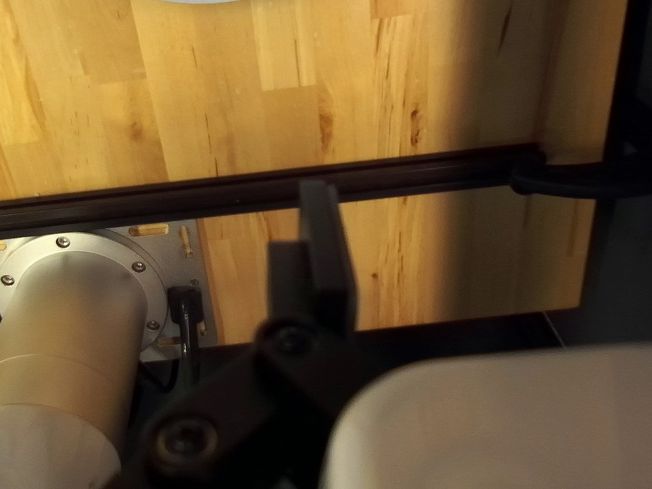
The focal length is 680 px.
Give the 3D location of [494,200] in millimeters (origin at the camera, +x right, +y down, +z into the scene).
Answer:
(119, -32, 497)

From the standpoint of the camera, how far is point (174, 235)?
0.479 m

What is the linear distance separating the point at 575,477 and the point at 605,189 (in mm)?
401

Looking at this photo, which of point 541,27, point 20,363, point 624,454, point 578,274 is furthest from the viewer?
point 578,274

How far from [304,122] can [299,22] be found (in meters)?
0.066

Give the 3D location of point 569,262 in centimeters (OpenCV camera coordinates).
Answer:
(18.2, 1.3, 53.7)

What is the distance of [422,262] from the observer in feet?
1.712

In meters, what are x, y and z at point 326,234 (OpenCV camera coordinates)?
(0.000, -0.002, 0.123)

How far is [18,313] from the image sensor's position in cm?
40.7

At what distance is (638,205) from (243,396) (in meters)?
0.574

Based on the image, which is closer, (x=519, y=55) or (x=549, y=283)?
(x=519, y=55)

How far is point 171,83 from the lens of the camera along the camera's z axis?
0.418 meters

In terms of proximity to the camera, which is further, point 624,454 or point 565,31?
point 565,31

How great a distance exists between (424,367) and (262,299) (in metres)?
0.444

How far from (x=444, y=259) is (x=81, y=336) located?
0.887ft

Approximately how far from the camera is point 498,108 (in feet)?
1.496

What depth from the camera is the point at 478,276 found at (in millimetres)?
535

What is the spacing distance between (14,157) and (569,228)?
397mm

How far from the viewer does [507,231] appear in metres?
0.515

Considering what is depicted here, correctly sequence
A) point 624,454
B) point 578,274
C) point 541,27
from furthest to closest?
point 578,274, point 541,27, point 624,454

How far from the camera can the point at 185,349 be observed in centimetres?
51.4

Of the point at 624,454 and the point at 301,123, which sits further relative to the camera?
the point at 301,123

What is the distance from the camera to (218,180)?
1.510 ft
